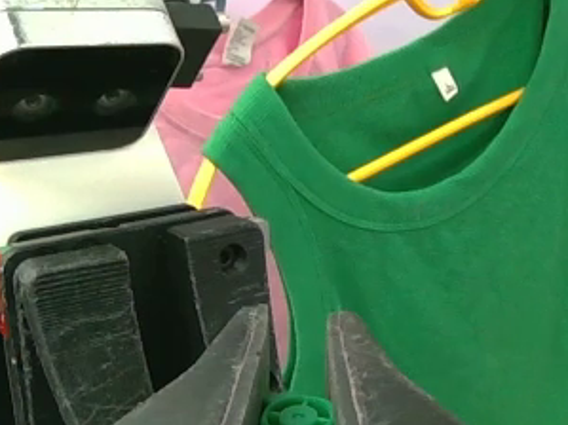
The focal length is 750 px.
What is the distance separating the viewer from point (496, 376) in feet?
1.670

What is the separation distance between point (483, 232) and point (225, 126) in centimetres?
18.7

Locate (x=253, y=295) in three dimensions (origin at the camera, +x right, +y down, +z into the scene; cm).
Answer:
(-0.7, 2.0, 18.4)

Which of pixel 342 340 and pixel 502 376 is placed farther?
pixel 502 376

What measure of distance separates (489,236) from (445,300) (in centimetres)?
4.9

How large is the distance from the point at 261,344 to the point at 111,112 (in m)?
0.080

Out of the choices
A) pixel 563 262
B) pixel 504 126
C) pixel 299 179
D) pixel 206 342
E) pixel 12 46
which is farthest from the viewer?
pixel 563 262

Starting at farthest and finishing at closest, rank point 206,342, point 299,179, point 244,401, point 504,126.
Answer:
point 504,126 → point 299,179 → point 206,342 → point 244,401

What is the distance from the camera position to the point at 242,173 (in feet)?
1.208

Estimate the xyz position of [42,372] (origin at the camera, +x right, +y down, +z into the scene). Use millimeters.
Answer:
(-53, 35, 164)

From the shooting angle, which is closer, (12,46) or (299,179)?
(12,46)

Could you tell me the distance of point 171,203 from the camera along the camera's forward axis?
0.657 ft

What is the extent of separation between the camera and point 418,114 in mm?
429

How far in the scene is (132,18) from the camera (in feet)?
0.522

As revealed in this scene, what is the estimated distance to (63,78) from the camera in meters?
0.158

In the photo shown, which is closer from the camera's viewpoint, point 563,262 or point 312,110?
point 312,110

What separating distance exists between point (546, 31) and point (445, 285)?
0.537 feet

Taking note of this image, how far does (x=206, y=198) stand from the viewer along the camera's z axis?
0.368m

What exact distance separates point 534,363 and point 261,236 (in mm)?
397

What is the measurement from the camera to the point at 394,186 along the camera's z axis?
43.1cm

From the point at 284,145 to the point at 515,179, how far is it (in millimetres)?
168

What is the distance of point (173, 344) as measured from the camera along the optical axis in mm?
186

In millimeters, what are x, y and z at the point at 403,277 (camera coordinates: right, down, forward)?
(71, 39, 440)
